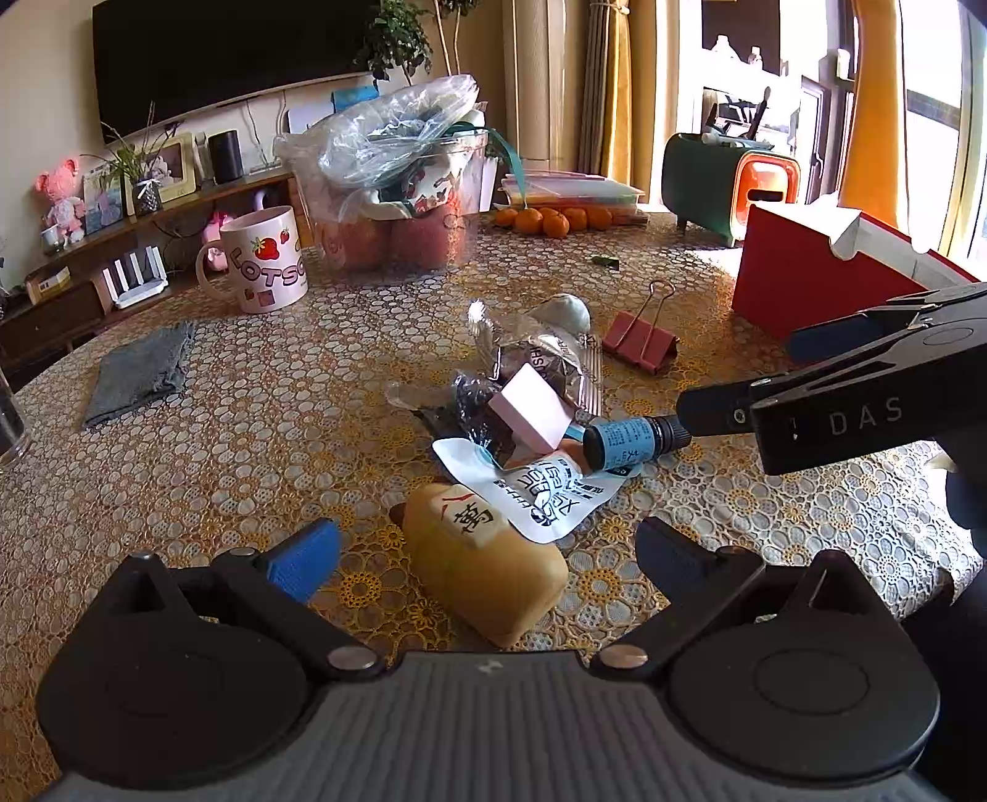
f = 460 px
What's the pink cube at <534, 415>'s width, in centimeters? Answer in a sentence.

The width of the pink cube at <534, 415> is 4.1 centimeters.

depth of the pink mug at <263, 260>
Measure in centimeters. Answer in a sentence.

The pink mug at <263, 260> is at a depth of 39.5 centimeters.

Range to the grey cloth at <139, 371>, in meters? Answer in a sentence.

The range from the camera to the grey cloth at <139, 371> is 0.338 meters.

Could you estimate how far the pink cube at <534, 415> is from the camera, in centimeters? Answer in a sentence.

From where the picture was taken, the pink cube at <534, 415> is about 23.9 centimeters away.

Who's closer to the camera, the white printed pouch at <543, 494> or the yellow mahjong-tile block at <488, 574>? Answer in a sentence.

Between the white printed pouch at <543, 494> and the yellow mahjong-tile block at <488, 574>, the one that comes first in depth is the yellow mahjong-tile block.

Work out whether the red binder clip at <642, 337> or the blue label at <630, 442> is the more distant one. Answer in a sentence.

Of the red binder clip at <642, 337> and the blue label at <630, 442>, the more distant from the viewpoint is the red binder clip.

